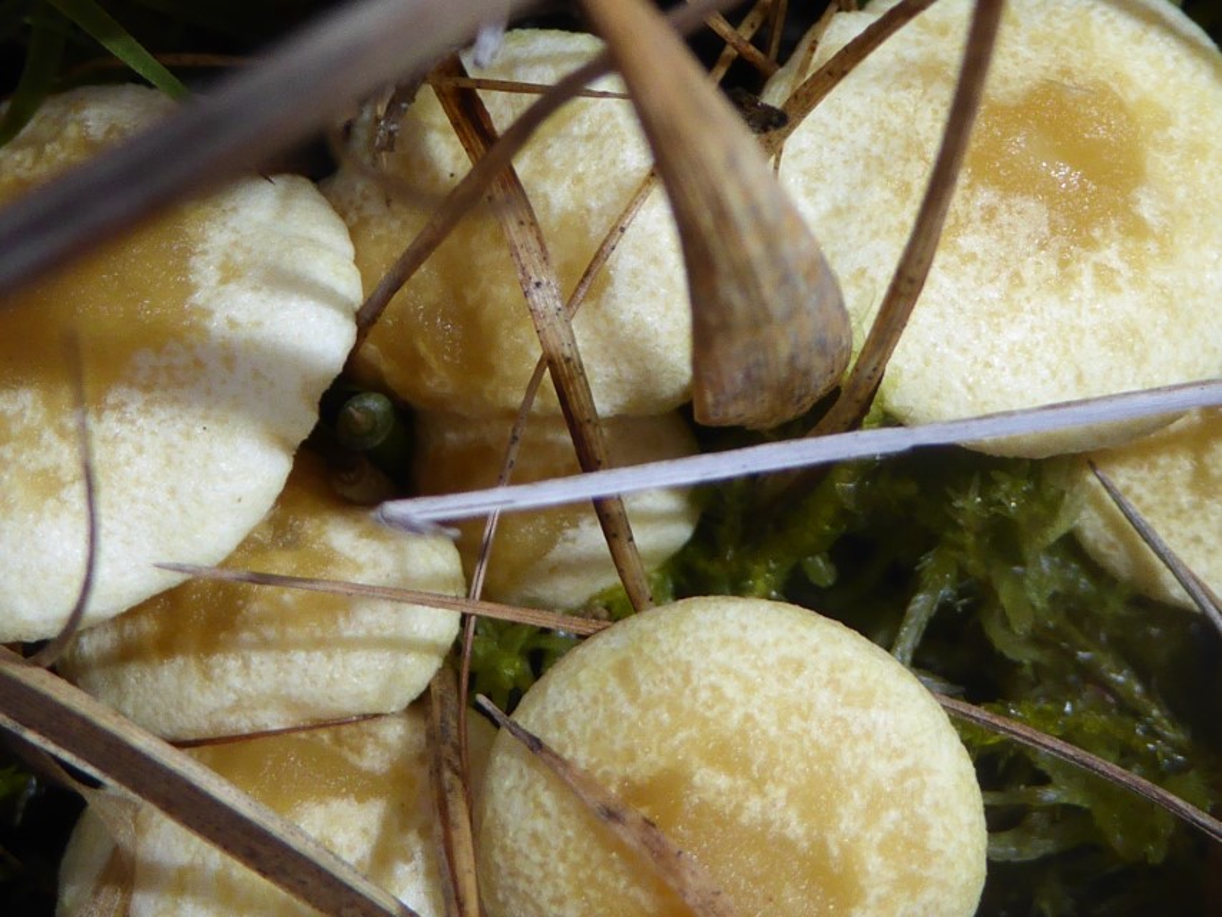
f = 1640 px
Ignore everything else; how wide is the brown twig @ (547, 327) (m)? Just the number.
0.002
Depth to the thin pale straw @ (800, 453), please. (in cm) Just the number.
9.8
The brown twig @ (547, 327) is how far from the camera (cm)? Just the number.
11.0
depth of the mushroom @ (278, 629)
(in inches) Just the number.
4.4
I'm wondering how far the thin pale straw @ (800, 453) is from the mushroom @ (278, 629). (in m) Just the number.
0.039
